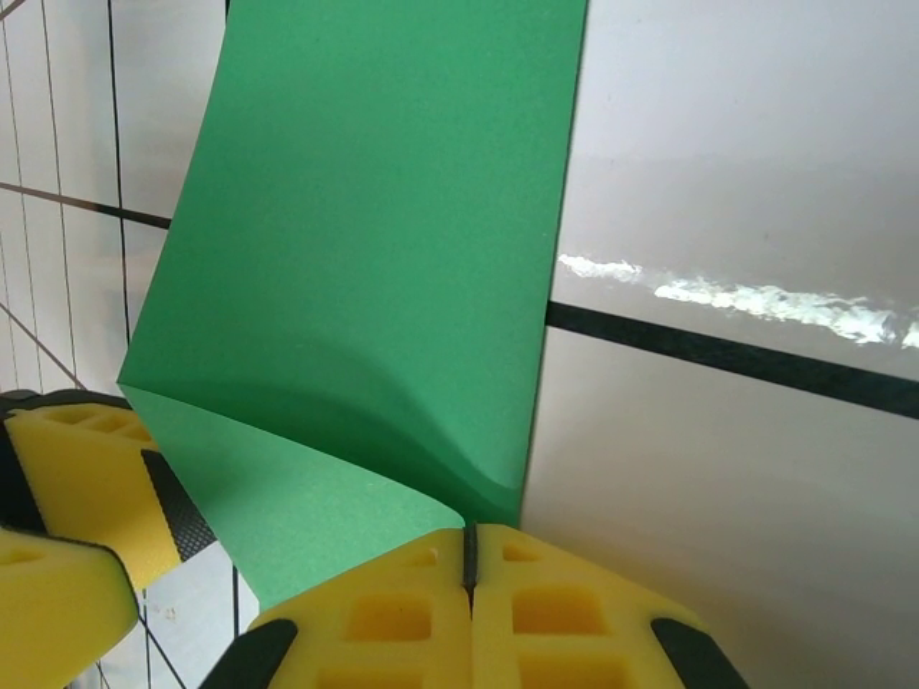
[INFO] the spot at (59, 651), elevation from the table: 61 mm.
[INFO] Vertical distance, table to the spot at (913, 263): 0 mm.
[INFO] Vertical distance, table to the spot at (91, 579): 55 mm.
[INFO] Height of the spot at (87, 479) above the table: 44 mm.
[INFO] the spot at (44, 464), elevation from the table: 50 mm.
